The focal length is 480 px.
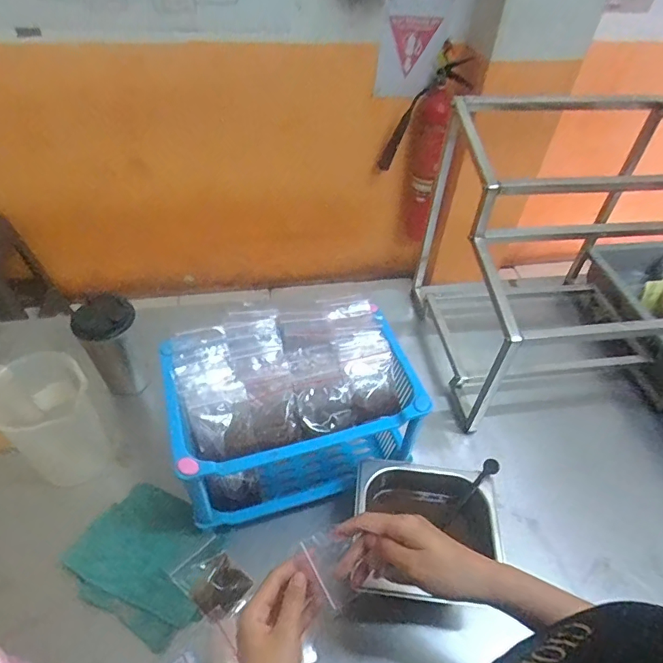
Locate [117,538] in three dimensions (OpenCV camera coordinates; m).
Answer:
(-0.280, 0.270, 0.626)

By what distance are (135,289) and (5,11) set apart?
1.086 meters

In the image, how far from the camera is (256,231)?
2.189 metres

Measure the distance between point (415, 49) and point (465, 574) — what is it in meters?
1.610

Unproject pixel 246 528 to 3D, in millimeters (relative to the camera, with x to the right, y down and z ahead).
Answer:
(-114, 264, 642)

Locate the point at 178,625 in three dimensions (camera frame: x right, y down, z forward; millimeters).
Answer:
(-183, 352, 574)

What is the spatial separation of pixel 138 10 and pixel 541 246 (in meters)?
1.373

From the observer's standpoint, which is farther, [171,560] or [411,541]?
[171,560]

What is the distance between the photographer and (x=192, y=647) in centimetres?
55.9

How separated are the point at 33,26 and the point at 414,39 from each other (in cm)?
116.9

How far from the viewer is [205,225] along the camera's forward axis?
2.127 meters

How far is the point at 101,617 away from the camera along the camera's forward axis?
573mm

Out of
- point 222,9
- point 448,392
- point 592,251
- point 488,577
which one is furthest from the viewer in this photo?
point 222,9

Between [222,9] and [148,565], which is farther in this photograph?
[222,9]

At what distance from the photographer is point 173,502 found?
25.58 inches

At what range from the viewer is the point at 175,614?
0.580 meters

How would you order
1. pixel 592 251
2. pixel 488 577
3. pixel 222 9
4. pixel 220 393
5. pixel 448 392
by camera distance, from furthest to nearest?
1. pixel 222 9
2. pixel 592 251
3. pixel 448 392
4. pixel 220 393
5. pixel 488 577

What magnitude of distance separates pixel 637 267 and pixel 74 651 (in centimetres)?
121.8

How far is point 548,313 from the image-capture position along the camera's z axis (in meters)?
1.057

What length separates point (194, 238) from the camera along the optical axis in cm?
220.2

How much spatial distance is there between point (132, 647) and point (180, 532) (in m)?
0.130

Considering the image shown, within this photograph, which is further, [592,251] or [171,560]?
[592,251]

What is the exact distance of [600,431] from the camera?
859mm
